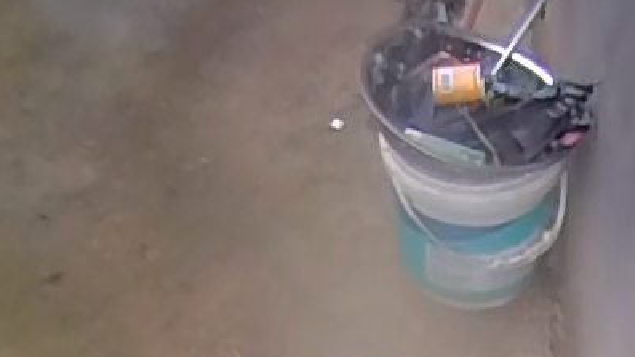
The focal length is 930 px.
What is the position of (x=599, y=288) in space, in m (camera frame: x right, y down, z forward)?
(0.428, 0.168, 1.434)

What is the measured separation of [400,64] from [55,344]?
0.860 metres

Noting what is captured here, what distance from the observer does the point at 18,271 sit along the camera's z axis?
1.887m

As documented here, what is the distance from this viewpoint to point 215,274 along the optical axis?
6.075ft

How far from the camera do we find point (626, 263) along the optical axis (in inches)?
49.28

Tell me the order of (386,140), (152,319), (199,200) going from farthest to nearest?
(199,200) → (152,319) → (386,140)

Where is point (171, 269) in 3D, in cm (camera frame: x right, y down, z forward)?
(-29.5, 18.5, 187.7)

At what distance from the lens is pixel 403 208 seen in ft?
5.180

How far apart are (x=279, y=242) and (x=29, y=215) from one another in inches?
21.22

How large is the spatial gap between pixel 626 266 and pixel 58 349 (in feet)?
3.526

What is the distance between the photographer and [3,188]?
202.1cm

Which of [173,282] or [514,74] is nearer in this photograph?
[514,74]

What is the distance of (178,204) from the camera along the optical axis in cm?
200.5

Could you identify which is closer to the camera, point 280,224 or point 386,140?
point 386,140

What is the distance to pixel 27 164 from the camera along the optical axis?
208.5 centimetres

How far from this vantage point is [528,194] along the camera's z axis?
157.2 cm

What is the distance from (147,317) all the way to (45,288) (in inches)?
8.89

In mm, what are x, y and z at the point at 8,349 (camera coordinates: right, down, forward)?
(-594, 329, 1776)

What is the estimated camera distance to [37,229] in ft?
6.359

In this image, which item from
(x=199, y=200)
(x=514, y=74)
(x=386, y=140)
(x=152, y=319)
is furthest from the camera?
(x=199, y=200)

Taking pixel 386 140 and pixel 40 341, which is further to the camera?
pixel 40 341

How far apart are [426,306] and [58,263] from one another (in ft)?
2.477

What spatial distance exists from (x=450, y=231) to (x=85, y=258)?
77.4cm
